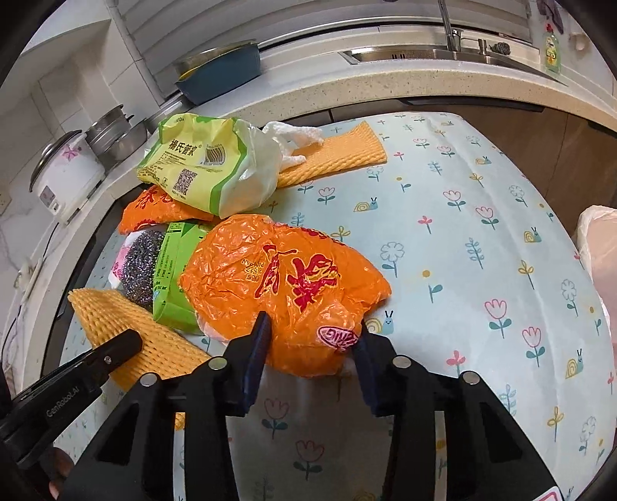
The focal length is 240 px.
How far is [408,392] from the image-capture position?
0.198 ft

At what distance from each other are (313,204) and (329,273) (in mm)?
108

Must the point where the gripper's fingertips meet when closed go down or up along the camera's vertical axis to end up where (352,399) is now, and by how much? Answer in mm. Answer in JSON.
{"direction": "down", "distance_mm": 34}

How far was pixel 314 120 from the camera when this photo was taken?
1.012 feet

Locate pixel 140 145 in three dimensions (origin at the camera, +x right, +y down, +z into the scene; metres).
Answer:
(-0.524, -0.352, 0.538)

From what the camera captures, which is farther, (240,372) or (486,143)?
(486,143)

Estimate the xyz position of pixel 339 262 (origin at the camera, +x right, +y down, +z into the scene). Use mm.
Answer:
(14, 2, 113)

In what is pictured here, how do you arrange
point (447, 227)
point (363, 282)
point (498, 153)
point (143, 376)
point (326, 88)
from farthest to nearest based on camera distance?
point (326, 88)
point (498, 153)
point (447, 227)
point (363, 282)
point (143, 376)

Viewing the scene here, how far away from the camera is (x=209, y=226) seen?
0.193 meters

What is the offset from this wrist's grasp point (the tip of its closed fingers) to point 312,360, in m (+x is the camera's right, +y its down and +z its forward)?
(0.000, 0.008, -0.031)

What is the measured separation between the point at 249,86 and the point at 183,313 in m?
0.544

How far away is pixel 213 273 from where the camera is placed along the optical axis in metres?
0.120

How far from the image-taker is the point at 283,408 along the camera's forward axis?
0.363ft

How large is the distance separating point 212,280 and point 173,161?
14.2cm

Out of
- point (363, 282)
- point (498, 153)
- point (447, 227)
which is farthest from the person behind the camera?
point (498, 153)

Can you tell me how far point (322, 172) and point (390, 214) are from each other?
8.5 cm

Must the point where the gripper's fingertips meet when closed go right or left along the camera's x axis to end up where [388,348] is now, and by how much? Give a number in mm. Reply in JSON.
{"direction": "right", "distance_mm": 29}

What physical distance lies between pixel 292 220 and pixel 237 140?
0.261 feet

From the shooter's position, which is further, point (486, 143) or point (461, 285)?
point (486, 143)

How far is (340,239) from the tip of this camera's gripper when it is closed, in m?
0.068

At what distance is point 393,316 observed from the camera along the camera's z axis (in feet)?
0.409

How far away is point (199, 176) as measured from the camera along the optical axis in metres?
0.168

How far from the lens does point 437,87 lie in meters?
0.232

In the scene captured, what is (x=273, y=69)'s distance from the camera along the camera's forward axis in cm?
59.8

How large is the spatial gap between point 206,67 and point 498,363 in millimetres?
739

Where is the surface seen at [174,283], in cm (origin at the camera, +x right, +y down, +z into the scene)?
(-9.4, 1.6, 14.7)
